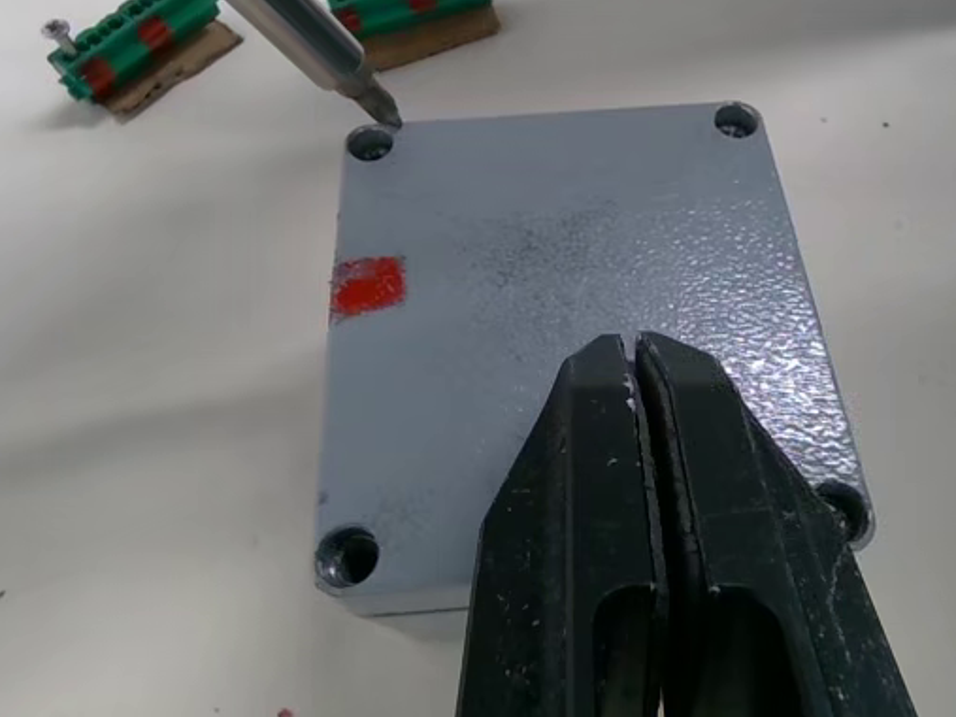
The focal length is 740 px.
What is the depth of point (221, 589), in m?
0.130
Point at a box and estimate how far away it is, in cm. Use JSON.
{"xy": [400, 602], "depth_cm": 8.8}
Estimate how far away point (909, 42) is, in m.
0.203
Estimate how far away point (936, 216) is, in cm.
17.2
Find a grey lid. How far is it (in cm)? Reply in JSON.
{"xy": [560, 253], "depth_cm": 10.9}
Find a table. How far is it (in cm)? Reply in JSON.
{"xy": [129, 417], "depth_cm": 14.6}
